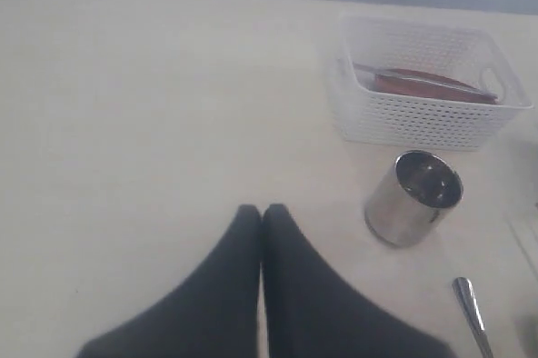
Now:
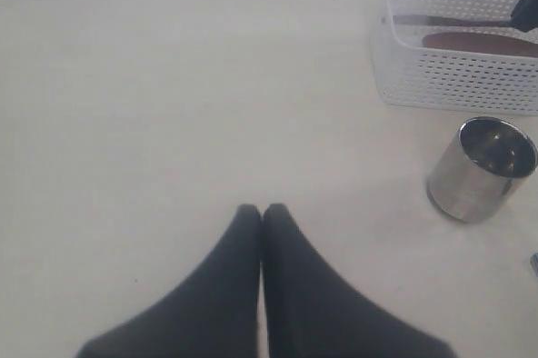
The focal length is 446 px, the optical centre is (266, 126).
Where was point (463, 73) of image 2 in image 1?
[404, 108]
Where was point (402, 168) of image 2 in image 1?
[344, 192]
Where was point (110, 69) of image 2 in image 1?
[65, 75]
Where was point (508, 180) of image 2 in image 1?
[435, 210]
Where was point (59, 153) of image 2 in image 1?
[6, 158]
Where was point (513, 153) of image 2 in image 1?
[442, 184]
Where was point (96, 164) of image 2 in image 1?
[44, 171]
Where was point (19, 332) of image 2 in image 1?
out of view
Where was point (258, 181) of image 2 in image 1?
[208, 197]
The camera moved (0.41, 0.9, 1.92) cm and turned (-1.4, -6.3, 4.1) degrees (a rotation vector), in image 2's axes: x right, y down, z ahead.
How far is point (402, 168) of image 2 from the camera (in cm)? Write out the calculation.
Same point in image 1: (344, 192)
Lens distortion: small
Corrected for the turn = (344, 192) rotated by (1.4, 6.3, -4.1) degrees = (400, 175)
Shift in y = 175 − 168 = 7 px, too small to triangulate
Depth ≈ 45.7 cm
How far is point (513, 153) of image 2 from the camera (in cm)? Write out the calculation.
Same point in image 1: (442, 184)
Lens distortion: small
Corrected for the turn = (442, 184) rotated by (1.4, 6.3, -4.1) degrees = (504, 161)
Shift in x = 504 − 513 = -9 px, too small to triangulate
Depth ≈ 39.6 cm
